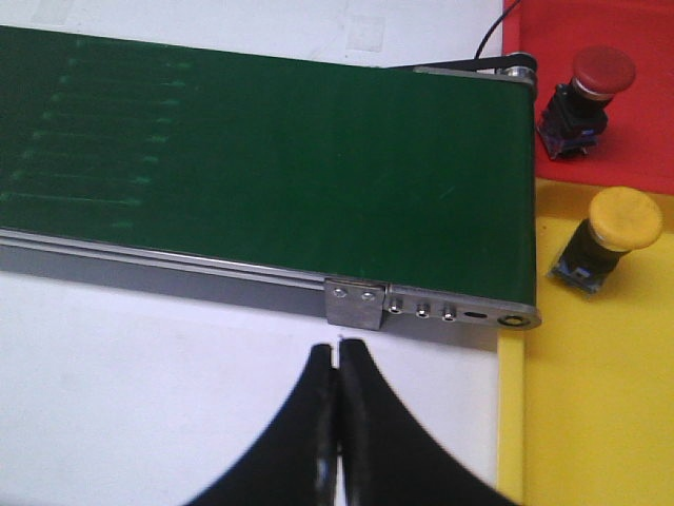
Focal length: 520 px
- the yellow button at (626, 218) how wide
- 37 millimetres
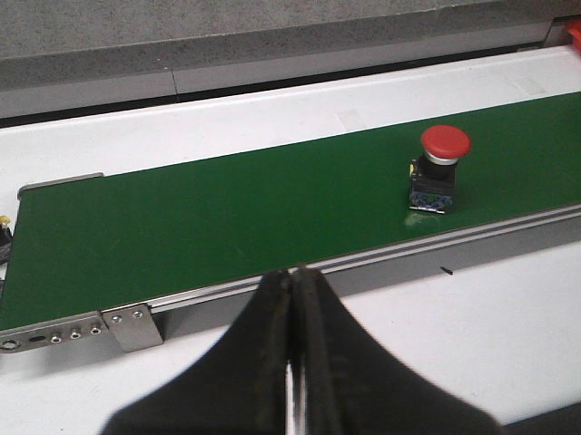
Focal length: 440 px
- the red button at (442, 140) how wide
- 38 millimetres
